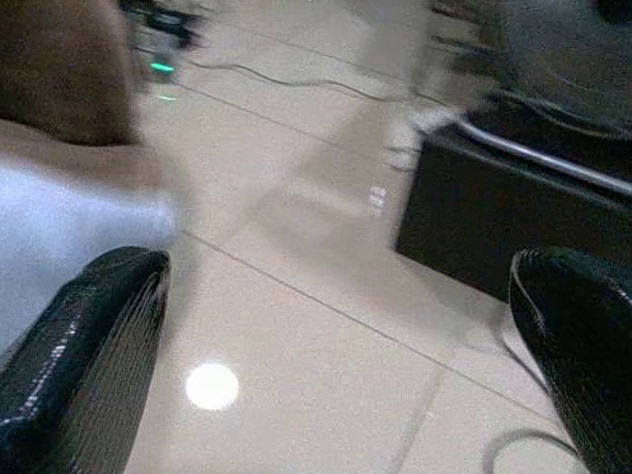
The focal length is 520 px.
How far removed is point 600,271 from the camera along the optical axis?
0.081 meters

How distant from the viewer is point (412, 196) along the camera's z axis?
3.346 ft

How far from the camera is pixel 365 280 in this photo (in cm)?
106.7

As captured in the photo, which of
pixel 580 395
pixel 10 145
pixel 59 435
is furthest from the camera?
pixel 10 145

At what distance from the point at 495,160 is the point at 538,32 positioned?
0.215 metres

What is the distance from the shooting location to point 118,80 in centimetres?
72.8

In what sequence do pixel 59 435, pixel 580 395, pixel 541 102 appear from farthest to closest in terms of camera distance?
pixel 541 102 → pixel 580 395 → pixel 59 435

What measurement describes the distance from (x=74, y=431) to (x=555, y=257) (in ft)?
0.254

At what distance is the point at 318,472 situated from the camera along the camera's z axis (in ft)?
2.621

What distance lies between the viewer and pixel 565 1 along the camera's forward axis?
2.572 feet

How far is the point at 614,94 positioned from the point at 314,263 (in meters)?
0.614

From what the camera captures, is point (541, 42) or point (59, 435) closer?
point (59, 435)

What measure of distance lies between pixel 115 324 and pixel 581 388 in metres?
0.071

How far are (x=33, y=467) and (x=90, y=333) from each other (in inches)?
0.65

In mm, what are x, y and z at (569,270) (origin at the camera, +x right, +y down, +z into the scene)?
(40, 5, 84)

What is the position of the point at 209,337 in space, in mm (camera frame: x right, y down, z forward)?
(-196, 184, 948)

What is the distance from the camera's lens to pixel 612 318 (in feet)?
0.242

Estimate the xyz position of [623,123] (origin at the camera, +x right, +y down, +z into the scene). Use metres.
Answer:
(0.491, -0.181, 0.834)

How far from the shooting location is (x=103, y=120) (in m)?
0.759

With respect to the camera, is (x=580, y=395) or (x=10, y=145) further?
(x=10, y=145)

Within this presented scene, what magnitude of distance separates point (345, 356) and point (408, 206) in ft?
1.059

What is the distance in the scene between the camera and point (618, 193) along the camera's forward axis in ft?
2.767

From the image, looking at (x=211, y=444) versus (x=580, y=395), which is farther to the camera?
(x=211, y=444)
